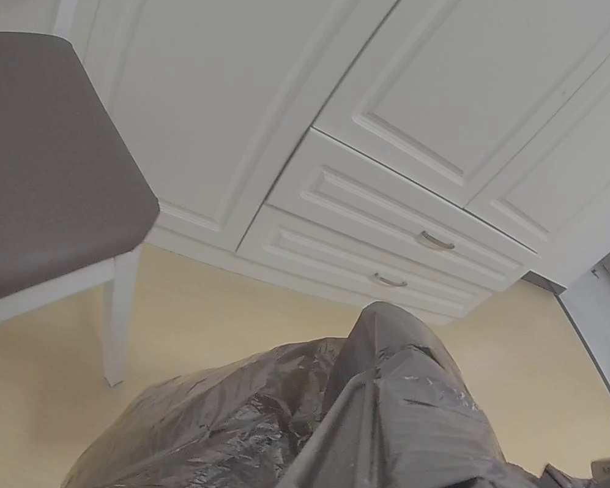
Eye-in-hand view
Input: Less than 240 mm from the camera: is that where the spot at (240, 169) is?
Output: No
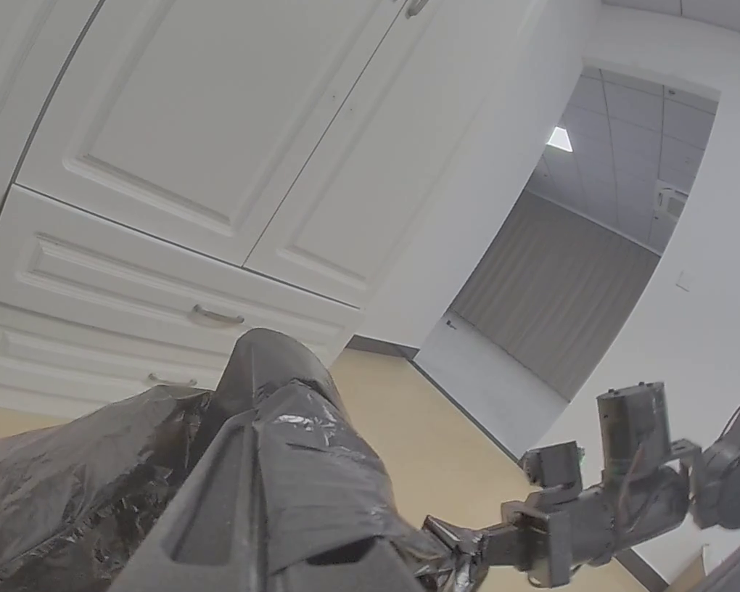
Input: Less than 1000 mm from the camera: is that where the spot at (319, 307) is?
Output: Yes
